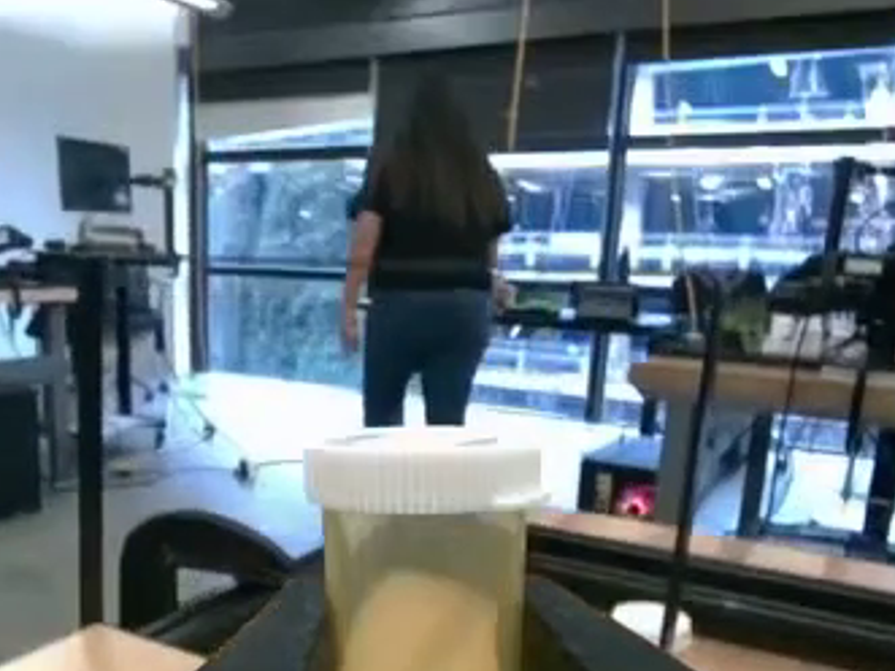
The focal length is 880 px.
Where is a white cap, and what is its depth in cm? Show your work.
Location: (428, 469)
Edge pixels: (306, 470), (542, 470)
Span in pixels = 542 - 306 = 236 px
Physical span ≈ 2.7 cm
Distance from the camera = focal length * physical span / span in pixels = 880 * 2.7 / 236 = 10.1 cm
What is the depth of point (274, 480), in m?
3.717
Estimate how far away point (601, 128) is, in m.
4.421
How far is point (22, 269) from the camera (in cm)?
353.2
